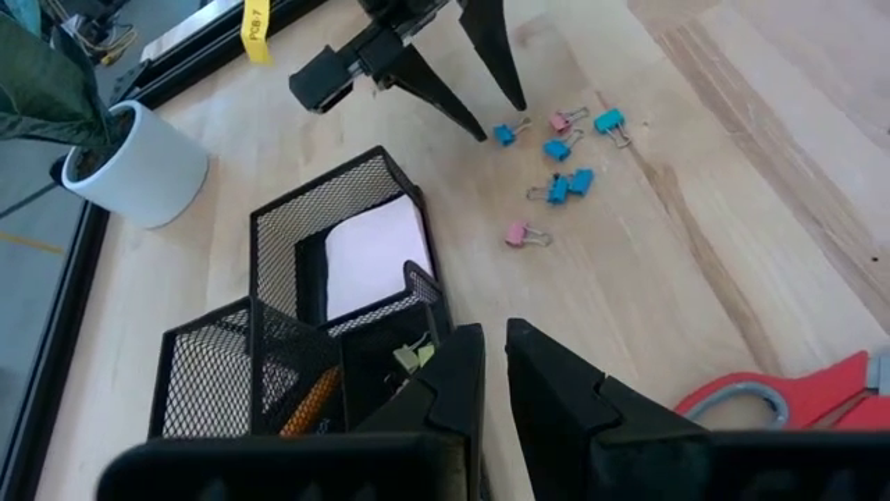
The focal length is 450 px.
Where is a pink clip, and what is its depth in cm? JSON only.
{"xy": [523, 235], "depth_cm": 26.6}
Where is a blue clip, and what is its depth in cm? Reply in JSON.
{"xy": [581, 178], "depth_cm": 26.3}
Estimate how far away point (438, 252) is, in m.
0.29
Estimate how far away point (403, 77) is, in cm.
26.1
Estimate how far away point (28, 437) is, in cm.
35.5
